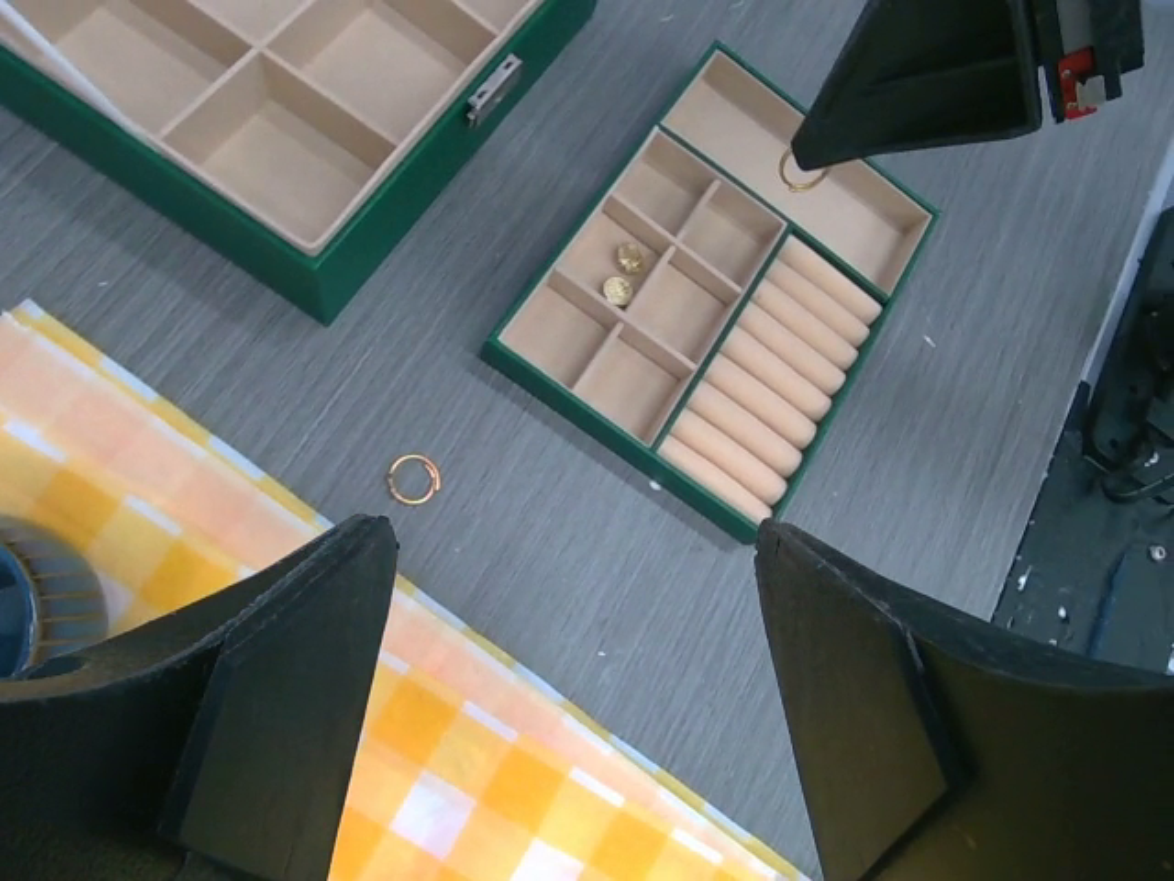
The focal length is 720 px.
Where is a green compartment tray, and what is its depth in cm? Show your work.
Position in the image: (716, 377)
Opposite edges: (598, 198), (848, 390)
Size in pixels = sqrt((848 - 598)^2 + (390 - 198)^2) = 315 px
Physical size ≈ 15.5 cm
Depth = focal length * physical size / size in pixels = 720 * 15.5 / 315 = 35.4 cm
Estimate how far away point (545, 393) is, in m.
0.327
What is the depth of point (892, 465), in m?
0.377
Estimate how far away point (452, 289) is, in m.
0.336
